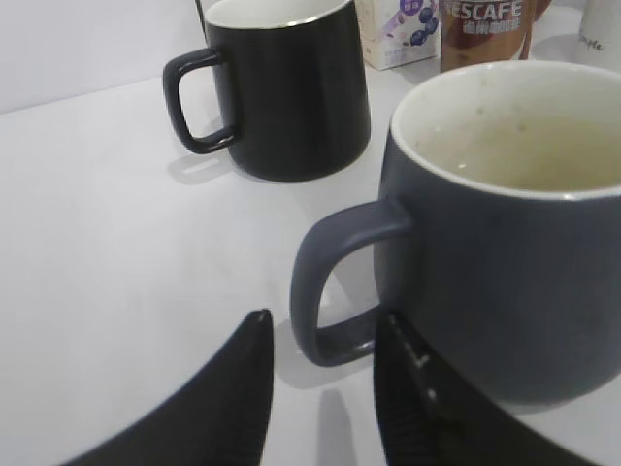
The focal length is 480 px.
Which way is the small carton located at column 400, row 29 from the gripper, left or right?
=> right
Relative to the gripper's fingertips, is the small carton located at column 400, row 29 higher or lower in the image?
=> higher
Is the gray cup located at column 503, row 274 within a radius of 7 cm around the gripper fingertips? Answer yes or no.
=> yes
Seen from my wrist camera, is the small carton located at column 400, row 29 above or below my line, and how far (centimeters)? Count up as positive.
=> +7.4
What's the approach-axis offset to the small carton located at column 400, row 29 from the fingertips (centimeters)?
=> 30.1
